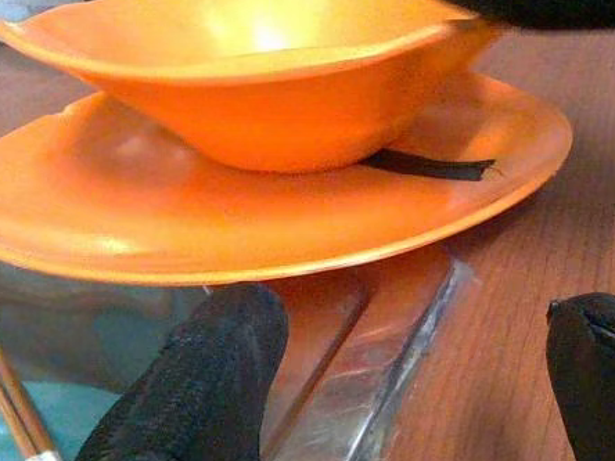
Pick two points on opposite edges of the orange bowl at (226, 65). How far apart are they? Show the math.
Actual span ≈ 12.1 cm
Endpoints: (53, 65), (466, 65)
Apparent span = 466 − 53 = 413 px
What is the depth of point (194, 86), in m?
0.147
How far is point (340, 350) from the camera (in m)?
0.160
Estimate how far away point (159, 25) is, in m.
0.261
